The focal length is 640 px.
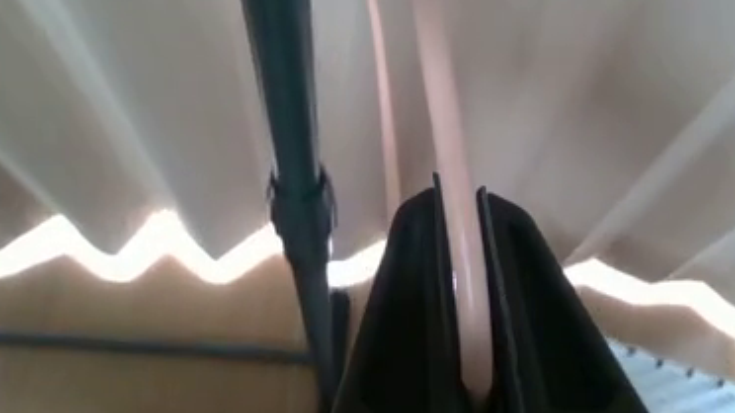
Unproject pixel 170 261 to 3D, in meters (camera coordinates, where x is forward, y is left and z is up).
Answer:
(1.126, 0.334, -0.096)

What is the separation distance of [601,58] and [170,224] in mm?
743

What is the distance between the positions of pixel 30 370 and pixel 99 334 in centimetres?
11.4

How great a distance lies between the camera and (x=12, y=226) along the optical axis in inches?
42.69

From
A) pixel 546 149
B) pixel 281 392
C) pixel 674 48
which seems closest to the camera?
pixel 674 48

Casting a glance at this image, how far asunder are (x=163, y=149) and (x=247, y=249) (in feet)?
1.09

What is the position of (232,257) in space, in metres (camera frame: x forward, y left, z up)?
(1.136, 0.232, -0.090)

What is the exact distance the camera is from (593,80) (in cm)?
68.1

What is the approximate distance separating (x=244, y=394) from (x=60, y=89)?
558 mm

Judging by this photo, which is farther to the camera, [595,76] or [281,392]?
[281,392]

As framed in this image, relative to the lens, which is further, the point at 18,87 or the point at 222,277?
the point at 222,277

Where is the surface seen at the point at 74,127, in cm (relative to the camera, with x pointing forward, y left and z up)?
(80.3, 34.9, 9.4)

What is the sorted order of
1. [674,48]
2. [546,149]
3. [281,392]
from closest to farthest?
[674,48] < [546,149] < [281,392]

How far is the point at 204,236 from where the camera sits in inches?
43.34

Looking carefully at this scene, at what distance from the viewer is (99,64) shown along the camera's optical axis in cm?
67.6

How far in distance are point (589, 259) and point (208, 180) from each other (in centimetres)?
65.7

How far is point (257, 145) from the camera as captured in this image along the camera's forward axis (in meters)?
0.85

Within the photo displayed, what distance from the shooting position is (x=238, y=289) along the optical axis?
111.5 centimetres

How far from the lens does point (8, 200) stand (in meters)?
1.00

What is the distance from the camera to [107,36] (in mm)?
635

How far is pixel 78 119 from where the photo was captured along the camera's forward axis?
78.2cm

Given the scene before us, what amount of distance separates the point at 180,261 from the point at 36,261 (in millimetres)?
235

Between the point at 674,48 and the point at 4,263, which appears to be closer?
the point at 674,48
